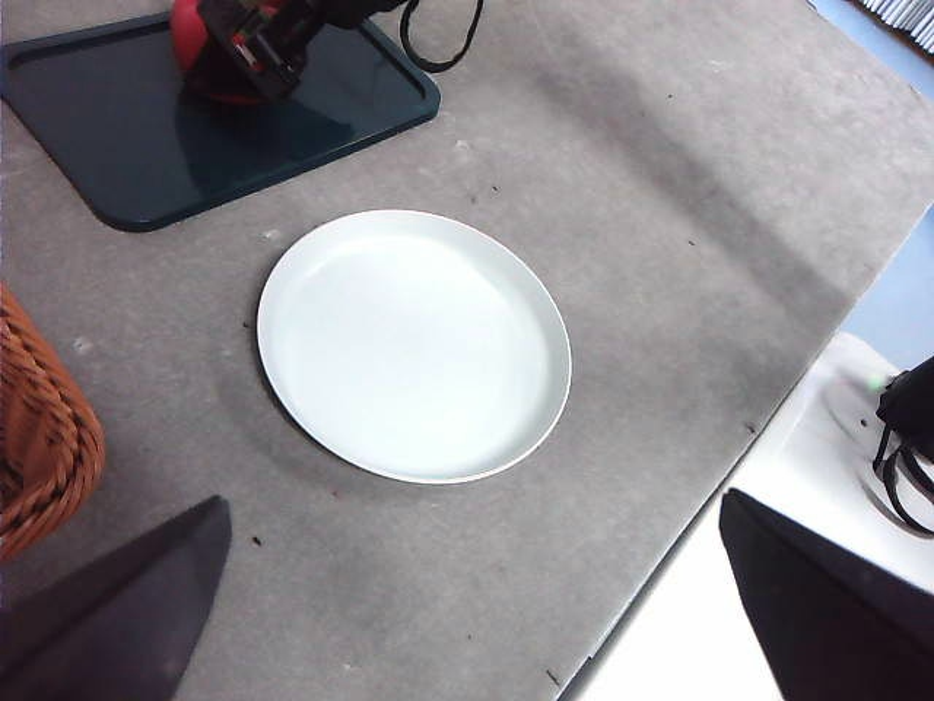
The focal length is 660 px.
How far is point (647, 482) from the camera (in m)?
0.408
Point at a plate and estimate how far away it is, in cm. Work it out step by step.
Pixel: (412, 343)
Endpoints: (280, 257), (547, 436)
Size in the image = sqrt((547 - 280)^2 + (436 - 257)^2) = 321 px
True size ≈ 18.8 cm
Depth = focal length * true size / size in the image = 660 * 18.8 / 321 = 38.7 cm
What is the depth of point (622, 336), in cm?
46.4
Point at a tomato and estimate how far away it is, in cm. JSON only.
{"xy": [187, 35], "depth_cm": 41.3}
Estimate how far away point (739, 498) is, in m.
0.116
